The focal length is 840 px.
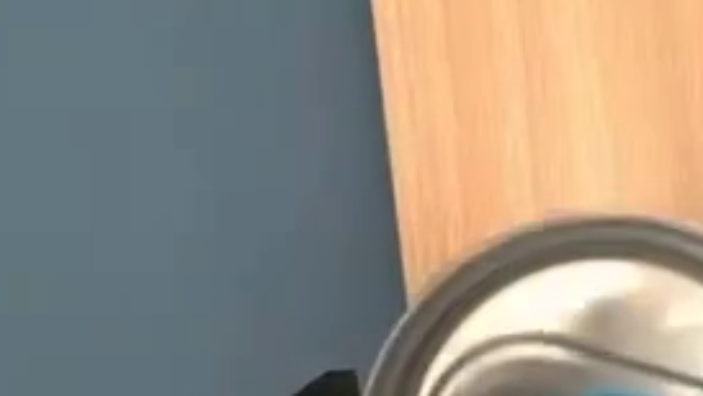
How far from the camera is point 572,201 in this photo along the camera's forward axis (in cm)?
22.5

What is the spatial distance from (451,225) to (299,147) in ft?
0.292

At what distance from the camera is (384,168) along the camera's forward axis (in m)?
0.298

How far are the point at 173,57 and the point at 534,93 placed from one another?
13.9cm

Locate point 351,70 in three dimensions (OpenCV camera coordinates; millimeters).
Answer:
(1, -44, 305)

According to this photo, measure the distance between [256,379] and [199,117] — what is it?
0.093 m

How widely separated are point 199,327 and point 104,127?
77 mm

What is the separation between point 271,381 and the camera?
290mm

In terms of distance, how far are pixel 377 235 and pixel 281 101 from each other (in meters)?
0.058

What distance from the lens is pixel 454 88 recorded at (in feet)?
0.772

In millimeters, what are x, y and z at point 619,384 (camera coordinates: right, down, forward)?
(27, 19, 80)

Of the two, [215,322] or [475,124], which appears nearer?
[475,124]

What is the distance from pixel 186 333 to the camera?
29.6cm

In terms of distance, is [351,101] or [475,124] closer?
[475,124]

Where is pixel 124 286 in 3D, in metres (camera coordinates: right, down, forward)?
(-0.075, 0.031, 0.301)

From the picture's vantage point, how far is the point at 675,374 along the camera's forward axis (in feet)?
0.259

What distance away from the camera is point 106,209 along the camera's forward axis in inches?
12.08

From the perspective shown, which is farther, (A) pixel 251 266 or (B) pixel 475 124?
(A) pixel 251 266

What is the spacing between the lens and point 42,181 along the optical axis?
311mm

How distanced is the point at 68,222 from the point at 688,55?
21.1 cm

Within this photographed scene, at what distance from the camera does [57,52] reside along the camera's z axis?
12.54 inches
